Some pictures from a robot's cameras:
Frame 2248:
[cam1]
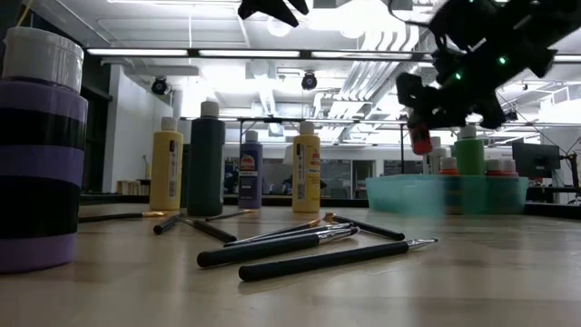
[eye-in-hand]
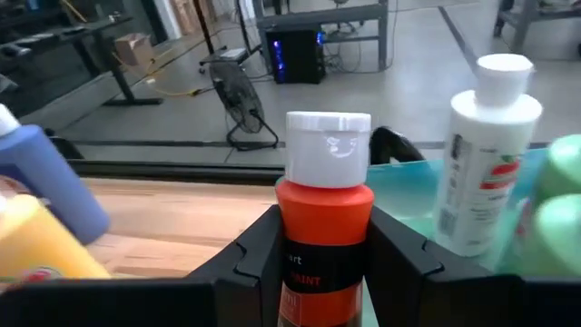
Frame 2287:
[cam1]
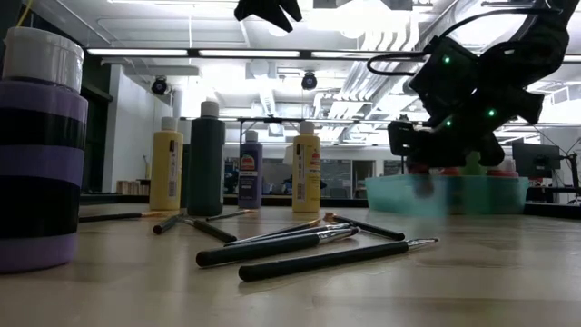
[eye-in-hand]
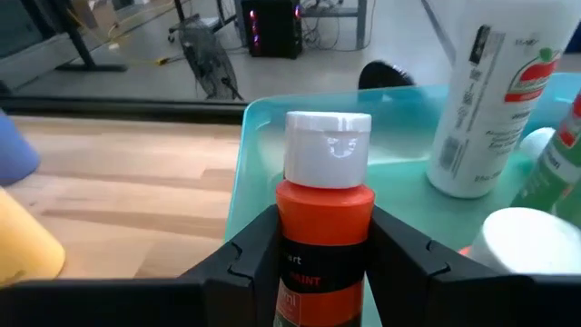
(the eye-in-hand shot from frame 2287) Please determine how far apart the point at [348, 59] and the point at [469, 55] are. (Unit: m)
about 2.608 meters

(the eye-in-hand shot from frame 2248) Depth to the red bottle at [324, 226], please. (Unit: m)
about 0.084 meters

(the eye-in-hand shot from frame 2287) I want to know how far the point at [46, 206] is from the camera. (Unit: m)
about 0.247 meters

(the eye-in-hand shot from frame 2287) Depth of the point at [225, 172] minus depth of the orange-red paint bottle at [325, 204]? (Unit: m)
about 0.181 meters

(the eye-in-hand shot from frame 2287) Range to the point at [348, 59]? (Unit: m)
about 2.606 meters

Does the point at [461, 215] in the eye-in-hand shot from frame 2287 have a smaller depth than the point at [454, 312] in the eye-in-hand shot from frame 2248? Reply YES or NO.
NO

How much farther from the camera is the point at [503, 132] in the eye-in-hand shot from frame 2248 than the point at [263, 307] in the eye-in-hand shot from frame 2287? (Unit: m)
0.104 meters

